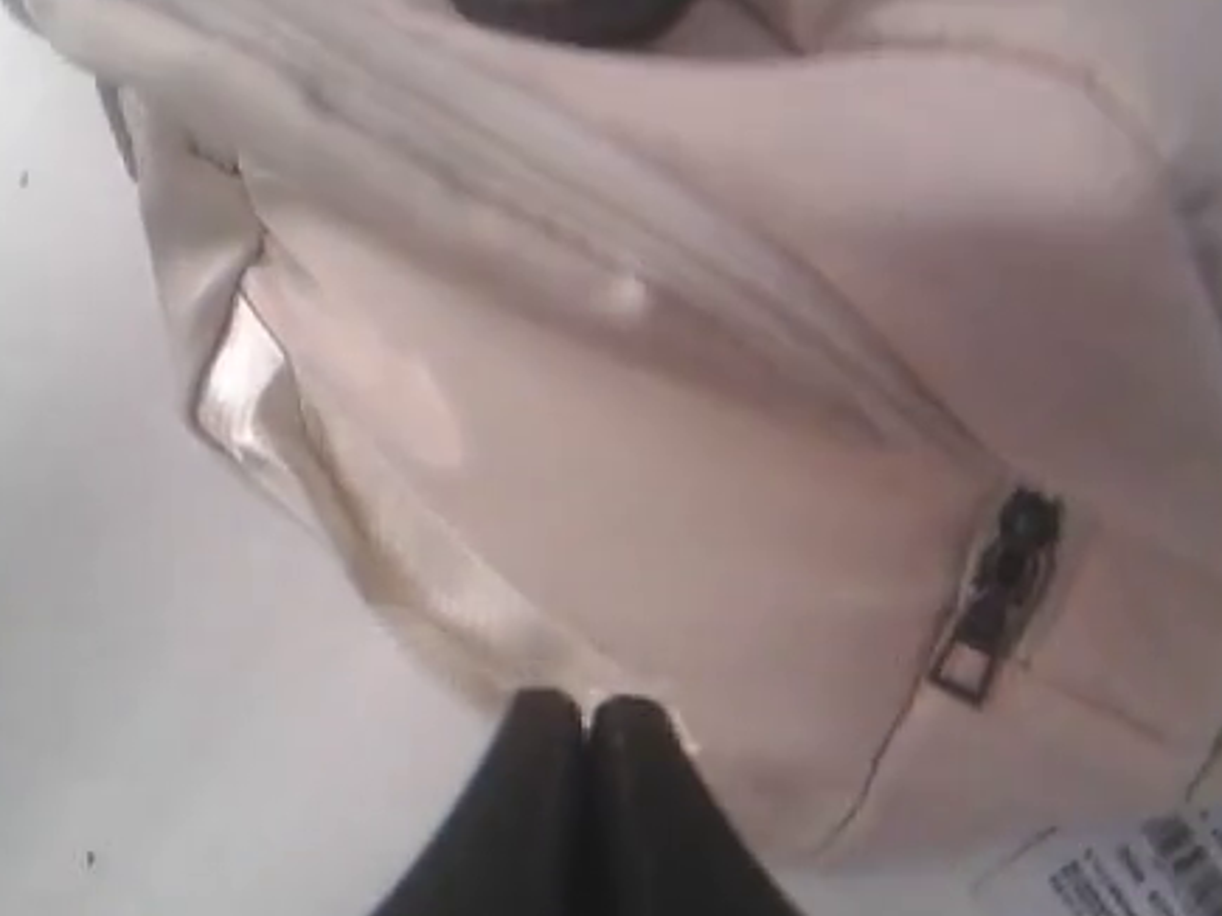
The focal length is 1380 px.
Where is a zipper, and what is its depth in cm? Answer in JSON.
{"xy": [1012, 574], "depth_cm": 25.3}
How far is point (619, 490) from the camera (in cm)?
28.7
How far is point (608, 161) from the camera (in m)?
0.18
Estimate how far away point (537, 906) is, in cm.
8.3
